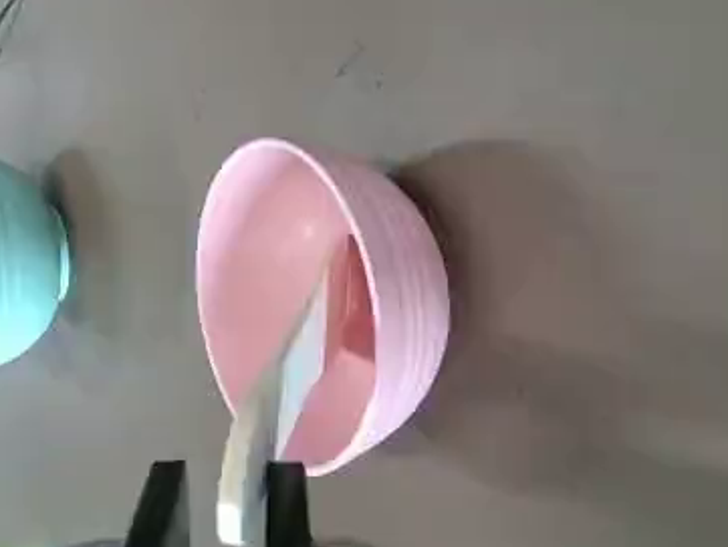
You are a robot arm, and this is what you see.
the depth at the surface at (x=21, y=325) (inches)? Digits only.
23
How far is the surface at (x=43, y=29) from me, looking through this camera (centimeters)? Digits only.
64
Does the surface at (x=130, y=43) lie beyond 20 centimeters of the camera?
Yes.
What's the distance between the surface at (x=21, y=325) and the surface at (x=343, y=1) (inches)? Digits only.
16
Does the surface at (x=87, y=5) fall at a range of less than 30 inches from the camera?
Yes.
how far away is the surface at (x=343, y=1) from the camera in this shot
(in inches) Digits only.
12
